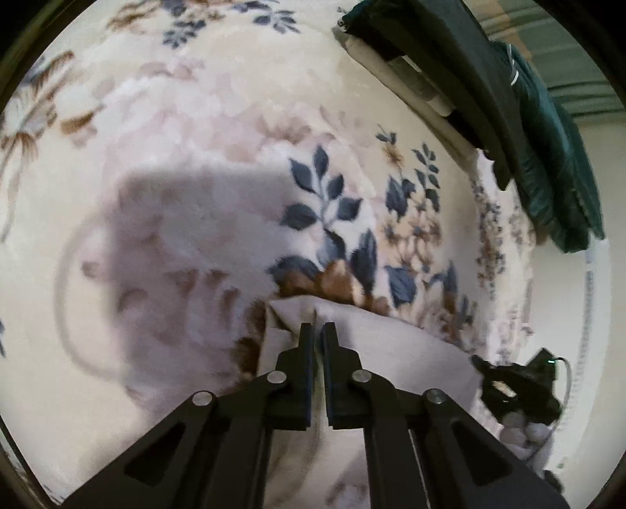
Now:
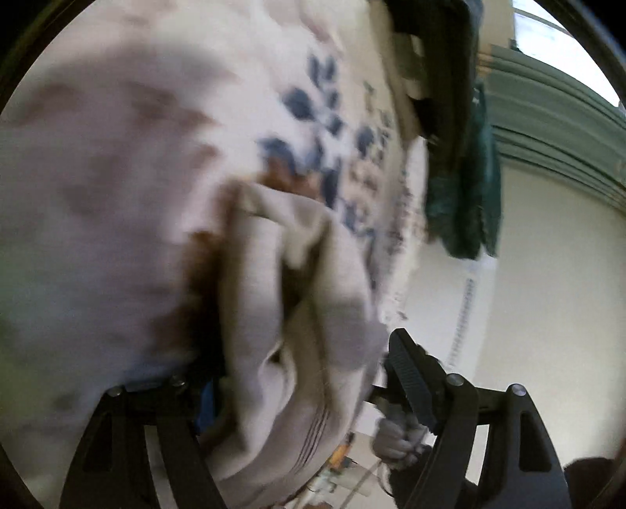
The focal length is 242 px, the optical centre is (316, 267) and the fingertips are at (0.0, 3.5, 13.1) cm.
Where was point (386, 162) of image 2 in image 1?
[441, 198]
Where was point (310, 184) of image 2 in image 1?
[337, 273]
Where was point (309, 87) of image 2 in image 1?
[303, 196]
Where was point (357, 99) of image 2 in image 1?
[370, 163]
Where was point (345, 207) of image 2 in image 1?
[393, 271]
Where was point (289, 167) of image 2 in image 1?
[303, 272]
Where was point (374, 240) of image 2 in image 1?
[447, 281]
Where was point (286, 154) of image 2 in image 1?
[296, 265]
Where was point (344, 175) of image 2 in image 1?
[379, 244]
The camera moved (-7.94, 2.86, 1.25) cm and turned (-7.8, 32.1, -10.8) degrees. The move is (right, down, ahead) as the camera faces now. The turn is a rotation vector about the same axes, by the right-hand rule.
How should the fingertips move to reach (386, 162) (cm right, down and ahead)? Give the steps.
In image 1: (441, 198)
Lens distortion: too large to triangulate
Depth: about 29.5 cm
Right of the camera: about 9.4 cm
Down from the camera: about -14.1 cm
From the fingertips = (right, down, depth) - fingertips = (9.4, -14.1, 29.5) - (0.0, 3.5, 13.1) = (9.4, -17.6, 16.4) cm
Would the fingertips close on that exact spot? no
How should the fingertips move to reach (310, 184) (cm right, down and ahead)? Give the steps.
In image 1: (337, 273)
Lens distortion: small
With the camera's turn undone = (337, 273) rotated by (7.8, -32.1, 10.8) degrees = (194, 228)
Parallax in x = 194 - 310 = -116 px
Pixels from centre = 194 - 316 = -122 px
Depth = (focal length * move right - pixels from centre * move ahead) / parallax = (242 * (-7.94) - (-122) * 1.25) / (-116) = (-1921.48 - (-152.5)) / (-116) = -1768.98 / (-116) = 15.2 cm
Right of the camera: about -0.4 cm
Down from the camera: about -5.4 cm
From the fingertips = (right, down, depth) - fingertips = (-0.4, -5.4, 15.2) - (0.0, 3.5, 13.1) = (-0.4, -8.9, 2.1) cm
Would the fingertips close on that exact spot? no
